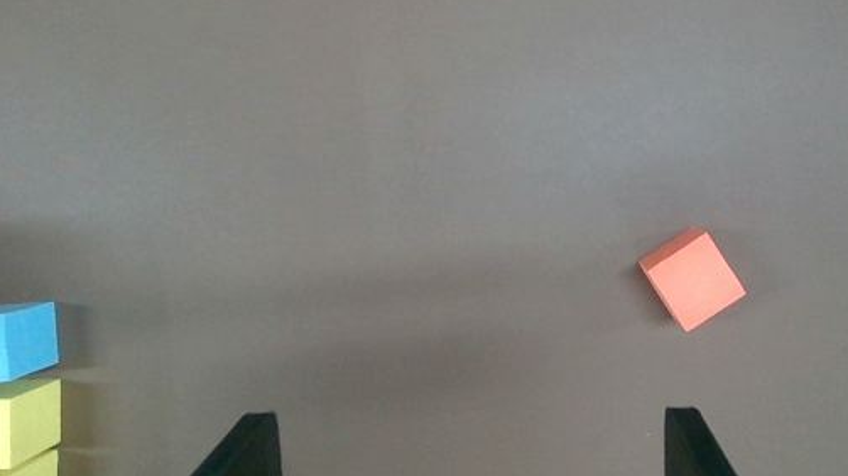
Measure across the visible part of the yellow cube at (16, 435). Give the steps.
Actual size ≈ 7.1 cm
Edge pixels: (16, 382), (16, 466)
Size in pixels = 466 - 382 = 84 px
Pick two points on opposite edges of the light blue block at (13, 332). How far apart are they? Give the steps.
Actual size ≈ 6.5 cm
Edge pixels: (12, 304), (15, 378)
Size in pixels = √((15 - 12)² + (378 - 304)²) = 74 px
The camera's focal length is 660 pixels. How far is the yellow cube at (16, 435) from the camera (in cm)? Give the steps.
Distance from the camera = focal length · actual size / size in pixels = 660 · 7.1 / 84 = 55.8 cm
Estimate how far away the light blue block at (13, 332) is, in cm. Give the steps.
Distance from the camera = focal length · actual size / size in pixels = 660 · 6.5 / 74 = 58.0 cm
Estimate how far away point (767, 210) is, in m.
0.60
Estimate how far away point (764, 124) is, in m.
0.60
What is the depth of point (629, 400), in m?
0.61
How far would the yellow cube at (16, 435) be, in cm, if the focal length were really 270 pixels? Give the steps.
Distance from the camera = focal length · actual size / size in pixels = 270 · 7.1 / 84 = 22.8 cm
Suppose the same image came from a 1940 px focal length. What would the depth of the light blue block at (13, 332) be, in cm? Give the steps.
Distance from the camera = focal length · actual size / size in pixels = 1940 · 6.5 / 74 = 170.4 cm
